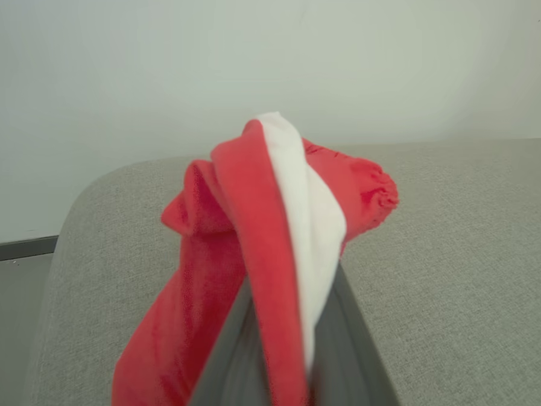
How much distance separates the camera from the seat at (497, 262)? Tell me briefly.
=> About 24.2 cm from the camera.
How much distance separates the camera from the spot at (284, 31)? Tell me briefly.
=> About 48.6 cm from the camera.
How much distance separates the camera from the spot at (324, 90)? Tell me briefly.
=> About 55.9 cm from the camera.
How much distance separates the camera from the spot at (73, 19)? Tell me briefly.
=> About 41.6 cm from the camera.
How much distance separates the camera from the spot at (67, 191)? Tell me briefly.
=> About 56.7 cm from the camera.
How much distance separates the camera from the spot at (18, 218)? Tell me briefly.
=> About 57.4 cm from the camera.
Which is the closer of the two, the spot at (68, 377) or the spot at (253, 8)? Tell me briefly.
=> Should be the spot at (68, 377).
